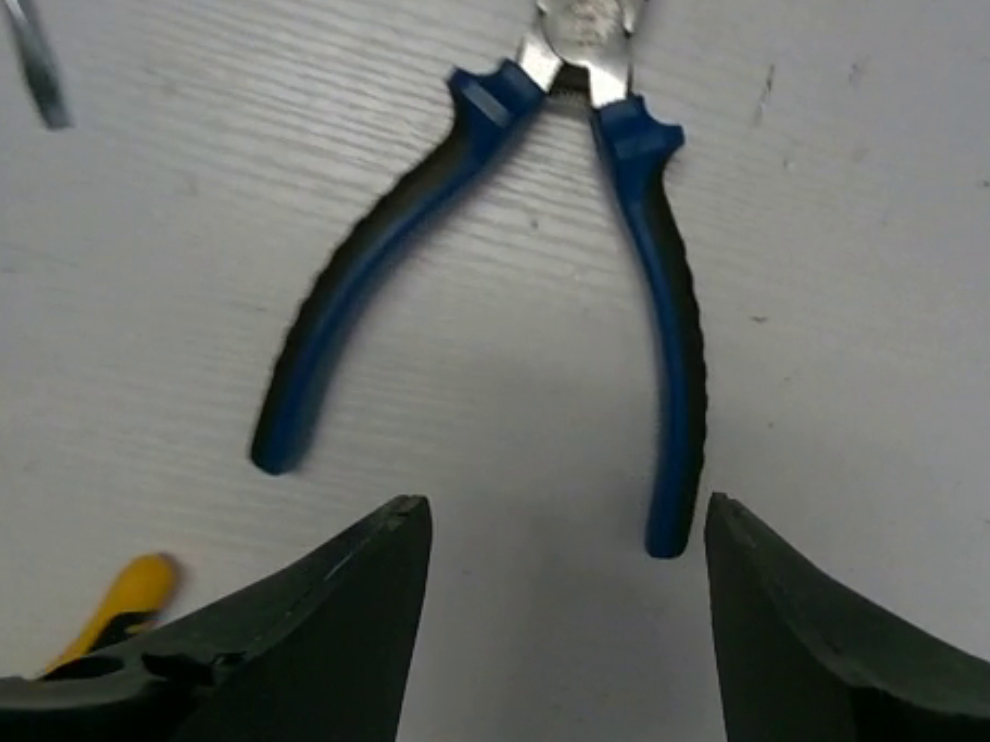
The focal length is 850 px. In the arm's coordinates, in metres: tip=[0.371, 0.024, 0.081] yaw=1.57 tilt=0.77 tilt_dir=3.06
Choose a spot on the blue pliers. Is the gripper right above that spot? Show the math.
Blue pliers: at (652, 261)
Going straight down, the gripper lands at: (556, 458)
Offset right in the image ≈ 0.022 m
Offset up in the image ≈ 0.049 m
Image right, in the arm's axes = (cos(yaw), sin(yaw)) = (cos(1.57), sin(1.57)) = (0.001, 1.000)
Image up, in the arm's axes = (-sin(yaw), cos(yaw)) = (-1.000, 0.001)
Move = offset right × image right + offset up × image up = 0.022 × (0.001, 1.000) + 0.049 × (-1.000, 0.001) = (-0.049, 0.022) m
New position = tip + move = (0.371, 0.024) + (-0.049, 0.022) = (0.322, 0.046) m
Distance to move = √((-0.049)² + 0.022²) = 0.054 m
Lined up (within 0.02 m)? 0.054 ≥ 0.02, so no
